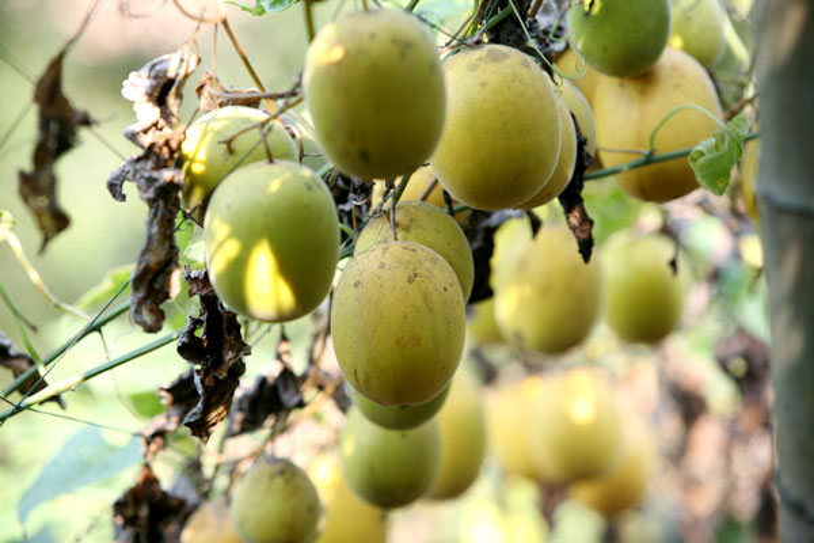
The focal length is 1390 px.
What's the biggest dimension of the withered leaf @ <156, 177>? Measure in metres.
Looks like 0.117 m.
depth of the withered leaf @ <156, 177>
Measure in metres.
About 0.578 m.
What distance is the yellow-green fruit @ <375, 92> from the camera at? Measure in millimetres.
I'd estimate 506 mm.
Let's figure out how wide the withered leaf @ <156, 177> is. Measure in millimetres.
Something like 30 mm.
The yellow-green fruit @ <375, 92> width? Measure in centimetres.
Looks like 6.1 cm.
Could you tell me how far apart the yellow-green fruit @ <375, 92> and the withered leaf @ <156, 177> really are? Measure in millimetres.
About 120 mm.
